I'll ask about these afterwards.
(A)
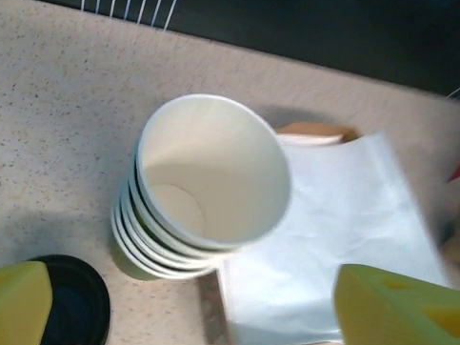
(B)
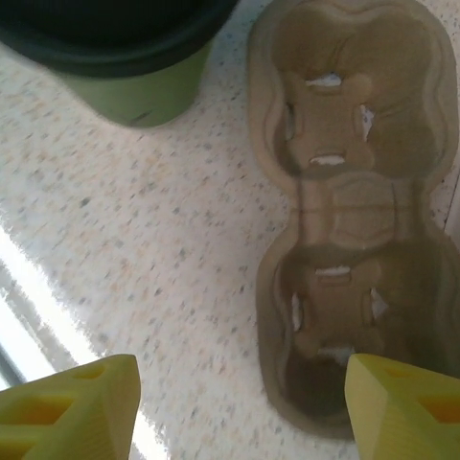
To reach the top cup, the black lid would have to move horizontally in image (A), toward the right.
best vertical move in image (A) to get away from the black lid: up
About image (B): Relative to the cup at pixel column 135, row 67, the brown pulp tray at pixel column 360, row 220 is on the right in the image.
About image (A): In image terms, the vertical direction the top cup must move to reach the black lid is down.
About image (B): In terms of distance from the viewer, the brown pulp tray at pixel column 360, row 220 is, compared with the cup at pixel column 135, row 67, farther.
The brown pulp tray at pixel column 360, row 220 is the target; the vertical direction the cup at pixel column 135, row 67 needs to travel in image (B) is down.
